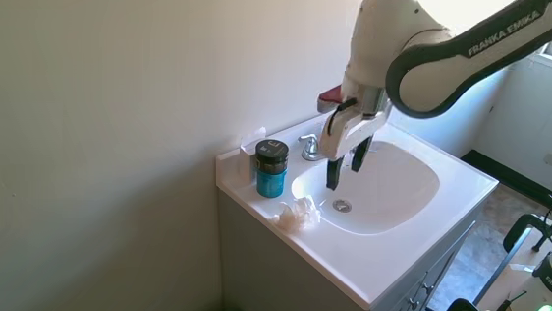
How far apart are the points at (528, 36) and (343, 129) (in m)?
0.279
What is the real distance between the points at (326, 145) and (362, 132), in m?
0.094
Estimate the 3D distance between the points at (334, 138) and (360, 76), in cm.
10.5
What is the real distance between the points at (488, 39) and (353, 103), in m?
0.230
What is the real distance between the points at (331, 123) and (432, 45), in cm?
18.5
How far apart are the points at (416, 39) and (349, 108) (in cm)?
14.4
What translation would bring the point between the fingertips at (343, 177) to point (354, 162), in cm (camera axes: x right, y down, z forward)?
2.4, -3.2, 1.6
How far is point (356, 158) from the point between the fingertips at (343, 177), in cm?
4.9
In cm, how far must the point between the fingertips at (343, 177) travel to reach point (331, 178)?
5.7
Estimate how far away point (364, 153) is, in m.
0.796
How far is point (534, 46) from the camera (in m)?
0.466
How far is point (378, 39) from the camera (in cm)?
57.2
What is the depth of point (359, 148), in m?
0.789
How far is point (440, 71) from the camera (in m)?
0.497
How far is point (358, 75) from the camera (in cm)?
61.8
